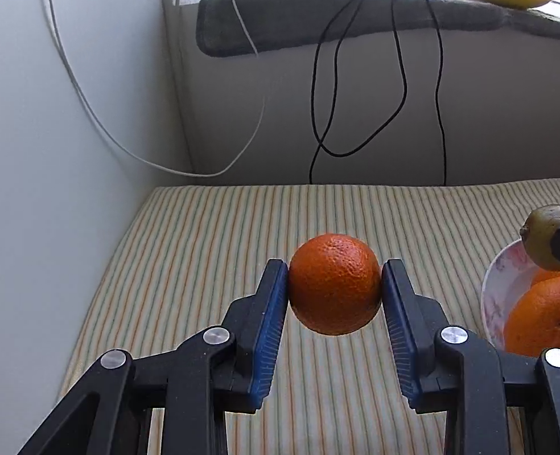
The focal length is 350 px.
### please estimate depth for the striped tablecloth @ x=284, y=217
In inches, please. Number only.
13.8

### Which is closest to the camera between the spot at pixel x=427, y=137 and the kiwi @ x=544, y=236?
kiwi @ x=544, y=236

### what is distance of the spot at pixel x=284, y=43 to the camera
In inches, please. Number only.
15.9

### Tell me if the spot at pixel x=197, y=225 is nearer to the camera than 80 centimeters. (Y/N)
Y

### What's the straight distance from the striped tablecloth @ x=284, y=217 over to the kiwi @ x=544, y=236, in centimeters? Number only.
25.5

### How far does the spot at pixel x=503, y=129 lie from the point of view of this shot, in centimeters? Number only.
44.7

